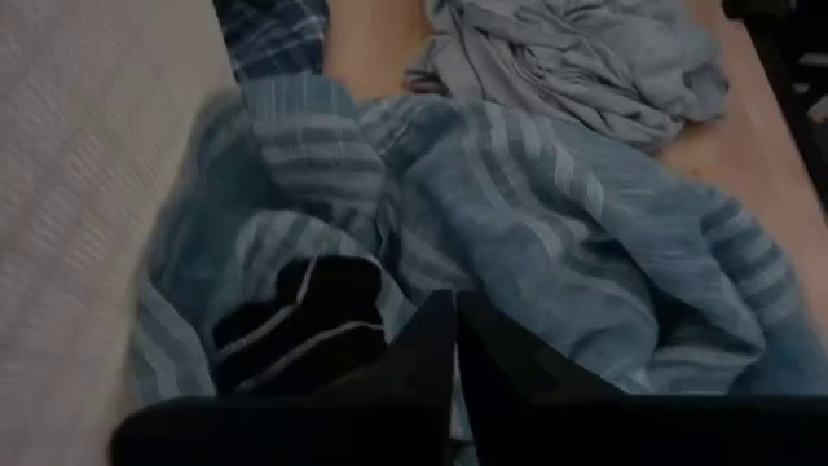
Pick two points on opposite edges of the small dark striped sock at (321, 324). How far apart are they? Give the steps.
Actual size ≈ 8.1 cm
Opposite edges: (216, 324), (383, 324)
Size in pixels = 383 − 216 = 167 px
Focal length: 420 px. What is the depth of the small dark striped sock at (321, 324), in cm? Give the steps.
Depth = focal length × actual size ÷ size in pixels = 420 × 8.1 ÷ 167 = 20.4 cm
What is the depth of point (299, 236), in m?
0.227
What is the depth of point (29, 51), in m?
0.121
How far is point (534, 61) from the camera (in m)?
0.313
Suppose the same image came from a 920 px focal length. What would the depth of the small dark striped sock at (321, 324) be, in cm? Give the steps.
Depth = focal length × actual size ÷ size in pixels = 920 × 8.1 ÷ 167 = 44.6 cm
